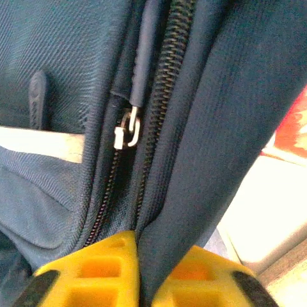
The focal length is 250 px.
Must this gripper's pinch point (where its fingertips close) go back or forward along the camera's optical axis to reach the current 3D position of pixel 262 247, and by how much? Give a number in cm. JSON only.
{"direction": "forward", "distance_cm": 10.5}

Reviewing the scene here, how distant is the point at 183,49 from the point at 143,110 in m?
0.022

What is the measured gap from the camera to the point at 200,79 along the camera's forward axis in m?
0.065

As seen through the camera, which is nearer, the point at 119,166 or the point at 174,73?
the point at 174,73

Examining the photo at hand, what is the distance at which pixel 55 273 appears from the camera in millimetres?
61

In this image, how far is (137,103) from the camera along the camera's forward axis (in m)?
0.080

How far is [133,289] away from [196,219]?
22 mm

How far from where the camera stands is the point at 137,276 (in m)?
0.062

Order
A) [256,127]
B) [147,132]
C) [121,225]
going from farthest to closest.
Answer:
1. [121,225]
2. [147,132]
3. [256,127]

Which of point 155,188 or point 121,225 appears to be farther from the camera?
point 121,225

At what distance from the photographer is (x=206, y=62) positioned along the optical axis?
6.3cm

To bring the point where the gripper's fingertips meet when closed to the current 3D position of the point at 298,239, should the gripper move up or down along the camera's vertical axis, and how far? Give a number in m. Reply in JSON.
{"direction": "down", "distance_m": 0.028}

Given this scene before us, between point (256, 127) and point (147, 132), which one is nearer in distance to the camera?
point (256, 127)

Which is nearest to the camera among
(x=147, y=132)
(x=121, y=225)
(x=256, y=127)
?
(x=256, y=127)

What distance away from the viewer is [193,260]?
71 mm

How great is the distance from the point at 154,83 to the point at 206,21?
0.022 metres

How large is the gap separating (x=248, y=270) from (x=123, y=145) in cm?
5.3

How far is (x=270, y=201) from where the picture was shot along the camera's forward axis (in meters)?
0.189

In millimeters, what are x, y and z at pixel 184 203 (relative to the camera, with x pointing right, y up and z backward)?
(8, -13, -65)

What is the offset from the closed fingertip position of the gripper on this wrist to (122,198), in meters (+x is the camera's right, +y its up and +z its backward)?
(-0.009, 0.016, -0.004)

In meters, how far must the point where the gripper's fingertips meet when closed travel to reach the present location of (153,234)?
0.026

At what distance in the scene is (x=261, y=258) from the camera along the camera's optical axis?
0.201 metres

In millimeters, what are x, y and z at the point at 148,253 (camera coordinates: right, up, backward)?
(-1, -27, -67)

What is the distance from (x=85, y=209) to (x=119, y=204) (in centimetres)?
1.5

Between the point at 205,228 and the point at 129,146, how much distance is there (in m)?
0.038

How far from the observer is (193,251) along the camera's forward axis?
0.074 m

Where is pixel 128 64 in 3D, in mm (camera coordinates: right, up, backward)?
(-8, 29, -80)
